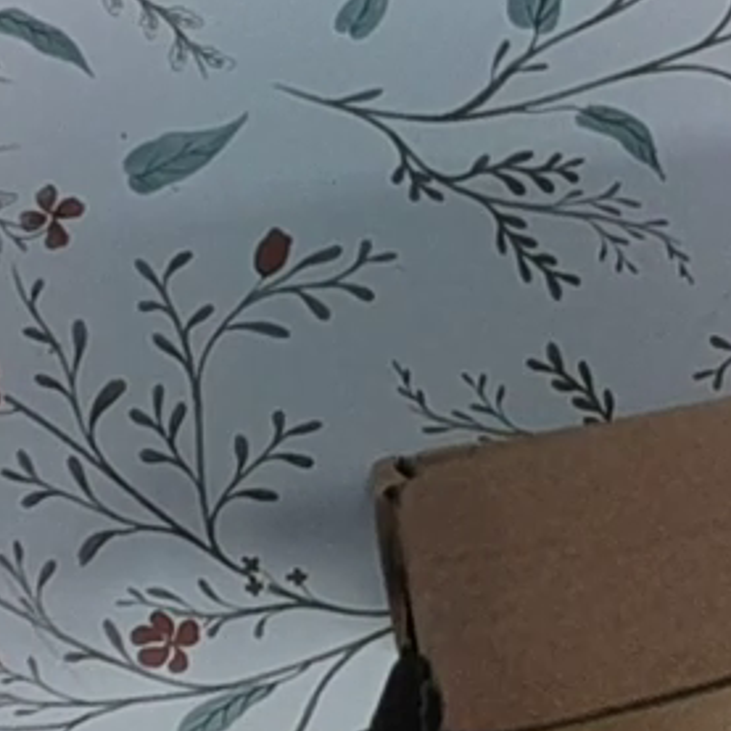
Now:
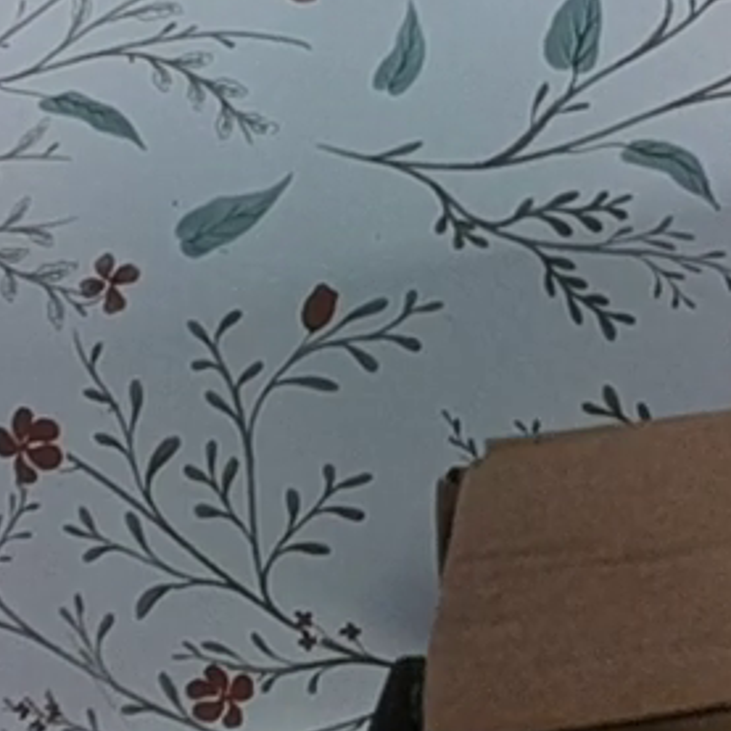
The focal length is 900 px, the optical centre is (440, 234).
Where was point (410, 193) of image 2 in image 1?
[368, 141]
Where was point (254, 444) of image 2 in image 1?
[202, 389]
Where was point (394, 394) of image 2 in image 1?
[345, 342]
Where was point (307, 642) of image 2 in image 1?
[254, 587]
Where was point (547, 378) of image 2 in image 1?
[495, 333]
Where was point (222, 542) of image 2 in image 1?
[169, 487]
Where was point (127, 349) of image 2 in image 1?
[70, 287]
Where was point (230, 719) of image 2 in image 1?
[176, 664]
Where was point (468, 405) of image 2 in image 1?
[417, 356]
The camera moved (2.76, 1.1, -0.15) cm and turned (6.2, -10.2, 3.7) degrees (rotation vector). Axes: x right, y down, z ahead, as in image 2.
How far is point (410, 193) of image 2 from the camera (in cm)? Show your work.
Same point in image 1: (368, 141)
Lens distortion: small
Corrected for the turn = (368, 141) rotated by (-6.2, 10.2, -3.7) degrees = (526, 238)
Parallax in x = 526 − 410 = 116 px
Pixels from centre = 526 − 440 = 86 px
Depth = (focal length × move right − pixels from centre × move ahead) / parallax = (900 × 2.76 − 86 × (-0.15)) / 116 = (2484 − (-12.9)) / 116 = 2496.9 / 116 = 21.5 cm
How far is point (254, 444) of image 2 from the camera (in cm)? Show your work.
Same point in image 1: (202, 389)
Lens distortion: too large to triangulate
Estimated depth ≈ 20.4 cm
